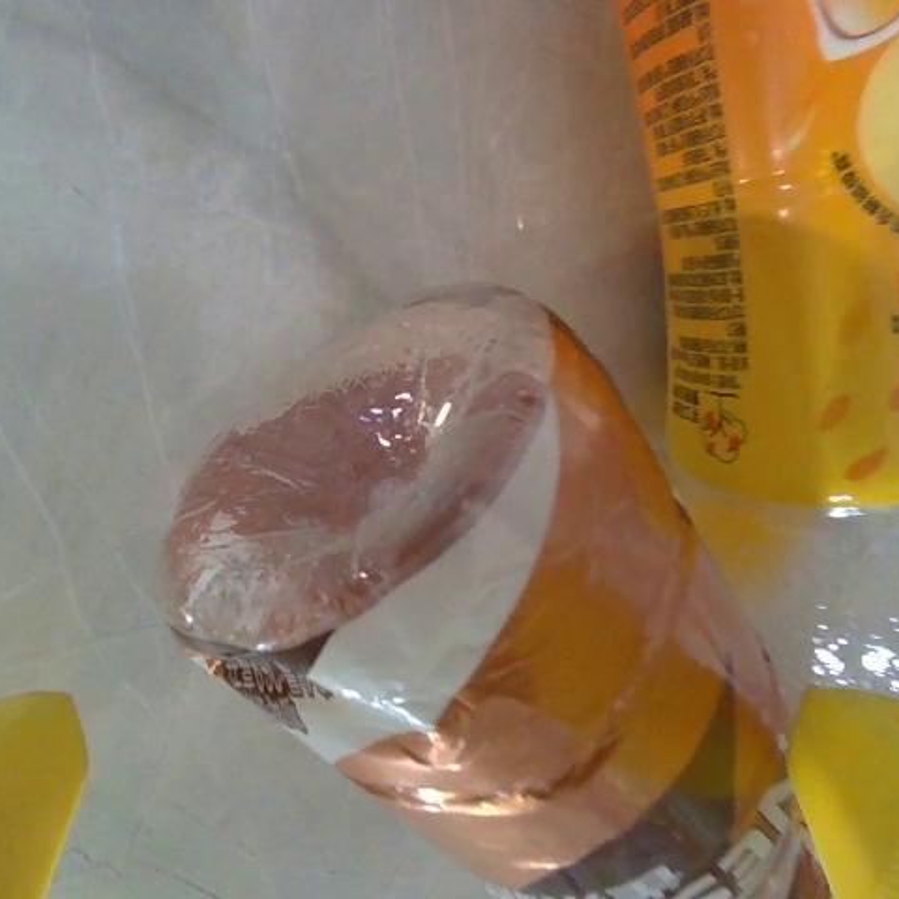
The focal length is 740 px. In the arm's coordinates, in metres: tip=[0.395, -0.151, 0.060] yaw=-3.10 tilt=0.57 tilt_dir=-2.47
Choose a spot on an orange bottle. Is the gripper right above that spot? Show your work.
Orange bottle: at (834, 244)
Going straight down, the gripper lands at: (435, 730)
Offset right in the picture ≈ 0.054 m
Offset up in the picture ≈ 0.062 m
Picture right, in the arm's axes = (cos(yaw), sin(yaw)) = (cos(-3.10), sin(-3.10)) = (-0.999, -0.042)
Picture up, in the arm's axes = (-sin(yaw), cos(yaw)) = (0.042, -0.999)
Move = offset right · picture right + offset up · picture up = 0.054 · (-0.999, -0.042) + 0.062 · (0.042, -0.999) = (-0.051, -0.064) m
New position = tip + move = (0.395, -0.151) + (-0.051, -0.064) = (0.344, -0.215) m
Length of the move = √((-0.051)² + (-0.064)²) = 0.082 m
Lined up (within 0.02 m)? 0.082 ≥ 0.02, so no
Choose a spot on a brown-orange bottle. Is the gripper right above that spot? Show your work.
Brown-orange bottle: at (457, 600)
Going straight down, the gripper lands at: (435, 730)
Offset right in the picture ≈ -0.011 m (as if seen from straight overhead; perspective puts the point's pixel right of the landing spot)
Offset up in the picture ≈ 0.026 m
Picture right, in the arm's axes = (cos(yaw), sin(yaw)) = (cos(-3.10), sin(-3.10)) = (-0.999, -0.042)
Picture up, in the arm's axes = (-sin(yaw), cos(yaw)) = (0.042, -0.999)
Move = offset right · picture right + offset up · picture up = -0.011 · (-0.999, -0.042) + 0.026 · (0.042, -0.999) = (0.012, -0.026) m
New position = tip + move = (0.395, -0.151) + (0.012, -0.026) = (0.407, -0.177) m
Length of the move = √(0.012² + (-0.026)²) = 0.029 m
Lined up (within 0.02 m)? 0.029 ≥ 0.02, so no
